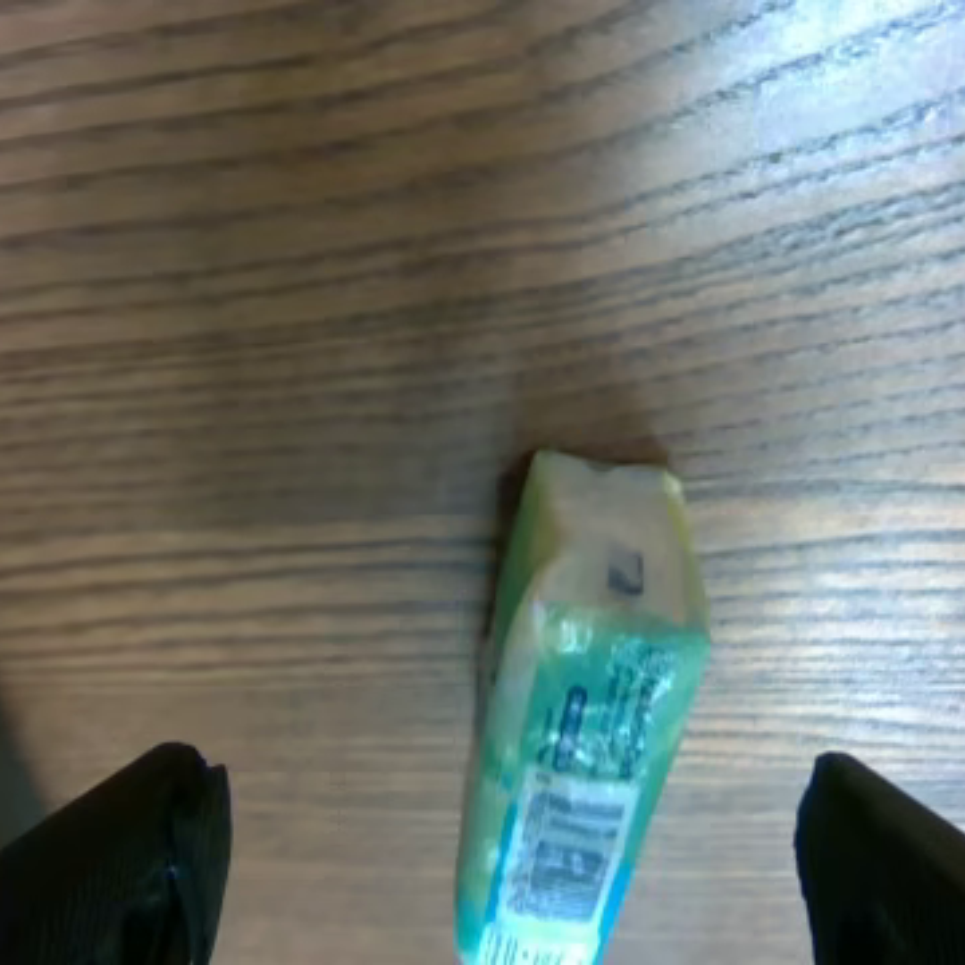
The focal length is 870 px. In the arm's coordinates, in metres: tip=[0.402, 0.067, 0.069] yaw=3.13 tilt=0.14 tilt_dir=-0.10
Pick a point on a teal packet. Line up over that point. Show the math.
Teal packet: at (599, 625)
Where the gripper would land: (516, 661)
Error right in the picture ≈ 0.010 m
Error up in the picture ≈ 0.006 m
Picture right, in the arm's axes = (cos(yaw), sin(yaw)) = (cos(3.13), sin(3.13)) = (-1.000, 0.012)
Picture up, in the arm's axes = (-sin(yaw), cos(yaw)) = (-0.012, -1.000)
Move = error right × picture right + error up × picture up = 0.010 × (-1.000, 0.012) + 0.006 × (-0.012, -1.000) = (-0.010, -0.006) m
New position = tip + move = (0.402, 0.067) + (-0.010, -0.006) = (0.392, 0.061) m
Distance to move = √((-0.010)² + (-0.006)²) = 0.012 m
Lined up before the move (within 0.02 m)? 0.012 < 0.02, so yes
